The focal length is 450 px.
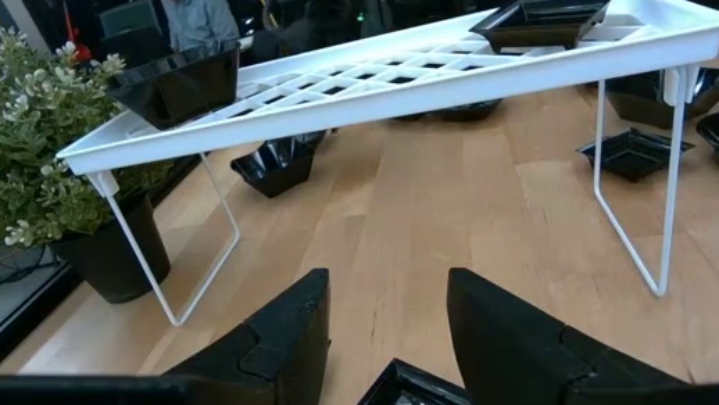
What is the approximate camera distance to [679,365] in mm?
224

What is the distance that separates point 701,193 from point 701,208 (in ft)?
0.067

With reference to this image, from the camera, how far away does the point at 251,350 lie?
2.58 inches

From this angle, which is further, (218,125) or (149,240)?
(149,240)

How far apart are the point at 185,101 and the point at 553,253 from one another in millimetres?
269

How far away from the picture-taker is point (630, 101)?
1.438 ft

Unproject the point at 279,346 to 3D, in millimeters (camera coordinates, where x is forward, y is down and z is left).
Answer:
(67, 22, 12)

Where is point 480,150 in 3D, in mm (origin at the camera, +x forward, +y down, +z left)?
(485, -55, -129)

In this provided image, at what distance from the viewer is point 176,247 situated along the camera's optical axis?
0.455 meters

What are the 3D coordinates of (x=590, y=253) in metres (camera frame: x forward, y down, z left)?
(0.309, 0.035, -0.158)

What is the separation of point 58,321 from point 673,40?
0.473 meters

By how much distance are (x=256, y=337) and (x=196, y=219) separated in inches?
18.21

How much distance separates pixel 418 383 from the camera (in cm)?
23.7

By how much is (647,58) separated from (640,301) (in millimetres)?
147

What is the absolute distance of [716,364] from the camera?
0.722ft

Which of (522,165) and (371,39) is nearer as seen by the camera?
(371,39)

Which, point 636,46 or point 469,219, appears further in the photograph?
point 469,219

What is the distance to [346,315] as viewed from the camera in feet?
1.022

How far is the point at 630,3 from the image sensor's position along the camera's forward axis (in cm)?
26.7

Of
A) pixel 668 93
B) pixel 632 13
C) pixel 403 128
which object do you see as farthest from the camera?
pixel 403 128

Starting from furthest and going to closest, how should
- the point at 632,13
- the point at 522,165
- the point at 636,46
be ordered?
the point at 522,165
the point at 632,13
the point at 636,46

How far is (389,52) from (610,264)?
0.686ft

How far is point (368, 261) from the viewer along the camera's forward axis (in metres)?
0.360
